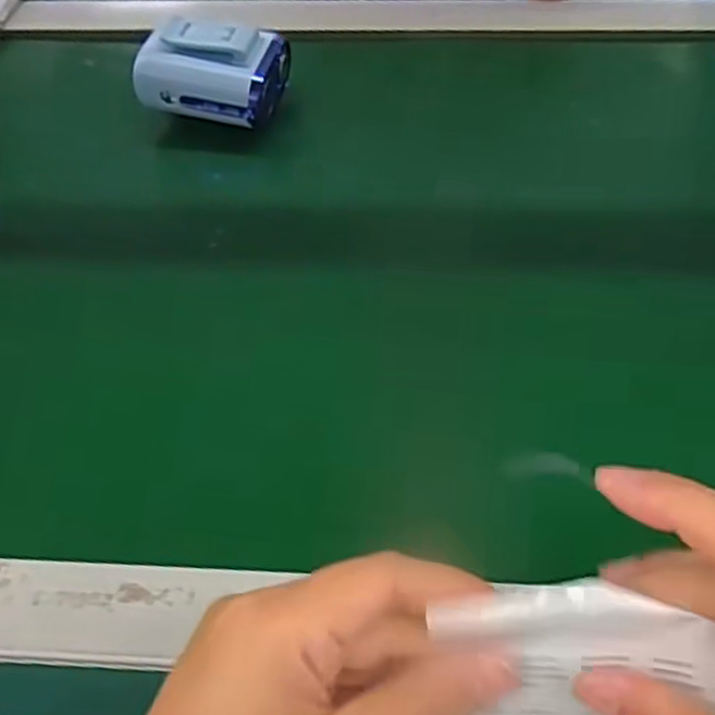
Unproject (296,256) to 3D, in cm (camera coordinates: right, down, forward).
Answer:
(-4.5, -7.4, 58.8)

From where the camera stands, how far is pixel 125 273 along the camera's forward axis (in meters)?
0.52

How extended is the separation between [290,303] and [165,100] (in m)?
0.16

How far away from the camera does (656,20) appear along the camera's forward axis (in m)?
0.60

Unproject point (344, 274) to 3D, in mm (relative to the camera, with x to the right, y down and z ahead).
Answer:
(-10, -62, 597)

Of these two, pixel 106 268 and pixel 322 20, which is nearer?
pixel 106 268

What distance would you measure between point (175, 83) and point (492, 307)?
27.2 centimetres

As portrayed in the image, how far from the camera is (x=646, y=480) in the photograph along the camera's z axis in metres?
0.18

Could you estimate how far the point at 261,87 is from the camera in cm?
49.3

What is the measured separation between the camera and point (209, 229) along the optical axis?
562 millimetres

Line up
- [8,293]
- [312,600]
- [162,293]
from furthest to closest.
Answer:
[162,293], [8,293], [312,600]

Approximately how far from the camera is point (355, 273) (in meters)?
0.60

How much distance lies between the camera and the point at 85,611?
0.32 metres

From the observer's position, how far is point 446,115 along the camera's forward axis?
0.65 metres

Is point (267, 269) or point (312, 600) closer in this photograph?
point (312, 600)

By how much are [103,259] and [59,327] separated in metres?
0.06

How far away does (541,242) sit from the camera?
1.959 ft

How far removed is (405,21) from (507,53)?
8.6cm

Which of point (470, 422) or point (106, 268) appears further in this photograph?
point (470, 422)

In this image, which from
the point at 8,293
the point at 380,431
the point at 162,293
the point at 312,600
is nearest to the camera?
the point at 312,600

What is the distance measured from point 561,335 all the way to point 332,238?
18.4cm

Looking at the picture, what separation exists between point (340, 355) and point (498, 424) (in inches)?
5.08

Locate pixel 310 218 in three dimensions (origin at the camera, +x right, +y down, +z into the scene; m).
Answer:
(-0.034, -0.103, 0.593)
